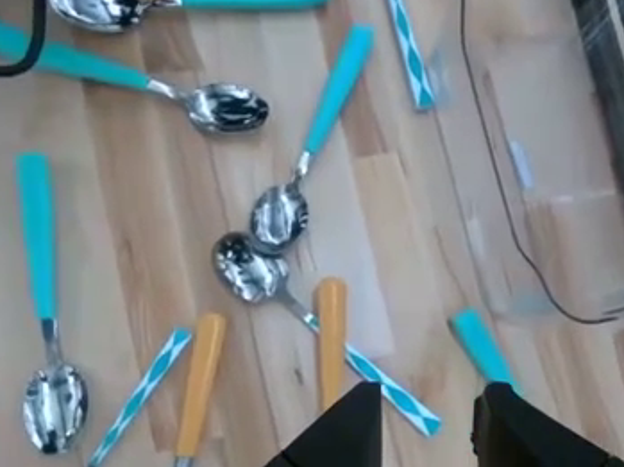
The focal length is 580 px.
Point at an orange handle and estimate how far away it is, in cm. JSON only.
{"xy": [213, 324], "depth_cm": 39.1}
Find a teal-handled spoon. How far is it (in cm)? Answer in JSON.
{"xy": [281, 215], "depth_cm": 40.5}
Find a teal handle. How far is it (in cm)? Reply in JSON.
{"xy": [360, 38], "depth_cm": 43.8}
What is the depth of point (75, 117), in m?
0.396
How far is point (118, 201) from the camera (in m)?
0.395
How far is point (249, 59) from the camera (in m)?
0.429
